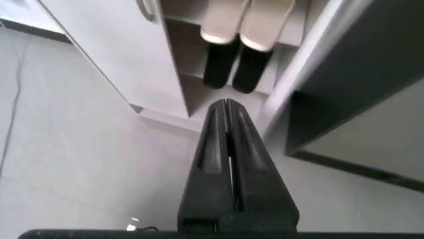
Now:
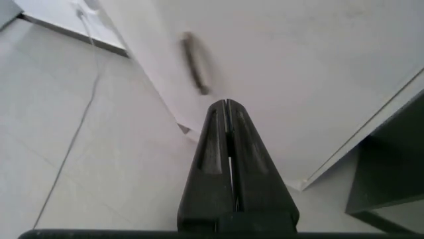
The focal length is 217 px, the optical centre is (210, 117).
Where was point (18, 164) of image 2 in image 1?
out of view
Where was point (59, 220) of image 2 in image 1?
[13, 227]
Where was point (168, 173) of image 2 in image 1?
[128, 154]
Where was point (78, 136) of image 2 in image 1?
[12, 135]
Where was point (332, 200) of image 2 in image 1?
[274, 147]
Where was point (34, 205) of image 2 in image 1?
out of view
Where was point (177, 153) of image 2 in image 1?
[134, 132]
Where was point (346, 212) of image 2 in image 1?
[285, 154]
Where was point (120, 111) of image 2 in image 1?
[60, 101]
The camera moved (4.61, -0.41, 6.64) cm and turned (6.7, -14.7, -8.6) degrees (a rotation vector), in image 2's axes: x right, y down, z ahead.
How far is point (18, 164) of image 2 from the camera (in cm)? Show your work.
Same point in image 1: out of view, so can't triangulate
Estimated depth: about 125.0 cm
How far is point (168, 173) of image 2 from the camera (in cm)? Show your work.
Same point in image 1: (128, 154)
Lens distortion: small
Without the rotation = (128, 154) rotated by (-6.7, 14.7, 8.6) degrees = (180, 169)
Shift in x = 180 - 168 = 12 px
Pixels from centre = 180 - 210 = -30 px
Depth = (focal length * move right - pixels from centre * move ahead) / shift = (217 * 4.61 - (-30) * 6.64) / 12 = (1000.37 - (-199.2)) / 12 = 1199.57 / 12 = 100.0 cm
